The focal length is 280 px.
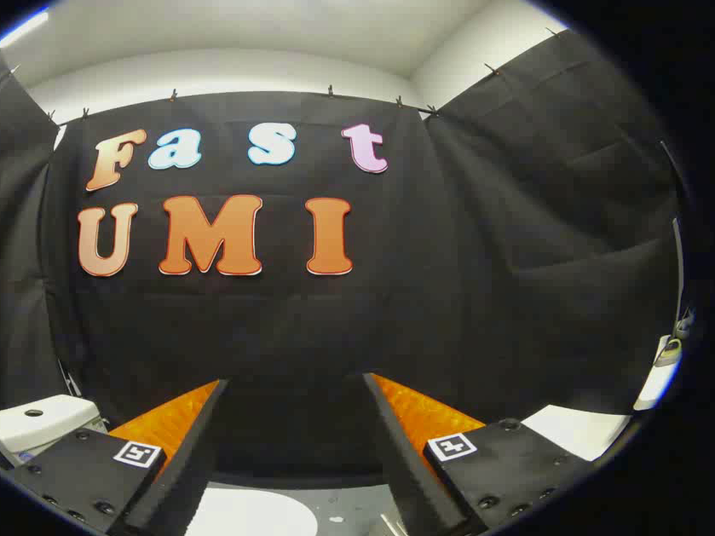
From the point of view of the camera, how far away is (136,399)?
779 mm

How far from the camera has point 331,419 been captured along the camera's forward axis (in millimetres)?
958

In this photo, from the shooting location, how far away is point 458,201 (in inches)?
49.26

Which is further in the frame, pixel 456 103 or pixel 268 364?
pixel 456 103

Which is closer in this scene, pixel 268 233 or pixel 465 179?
pixel 268 233

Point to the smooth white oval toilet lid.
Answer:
[253,527]

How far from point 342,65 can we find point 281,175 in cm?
228.0

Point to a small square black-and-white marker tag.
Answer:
[138, 454]

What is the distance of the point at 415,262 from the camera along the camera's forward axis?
1.153 meters

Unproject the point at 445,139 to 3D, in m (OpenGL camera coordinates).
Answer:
(0.518, 0.786, -1.327)

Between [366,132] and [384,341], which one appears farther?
[366,132]

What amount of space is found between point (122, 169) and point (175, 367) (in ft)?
3.519

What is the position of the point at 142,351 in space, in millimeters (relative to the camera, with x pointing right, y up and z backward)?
(-819, -387, -809)

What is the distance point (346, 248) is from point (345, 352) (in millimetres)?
457

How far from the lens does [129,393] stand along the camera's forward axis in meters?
0.774

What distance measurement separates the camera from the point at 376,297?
1.080 m

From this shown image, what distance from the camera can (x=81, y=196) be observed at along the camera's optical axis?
788mm

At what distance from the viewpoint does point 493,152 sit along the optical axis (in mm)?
1077

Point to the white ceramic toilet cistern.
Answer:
[36,425]

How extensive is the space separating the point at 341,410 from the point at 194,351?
0.628 metres
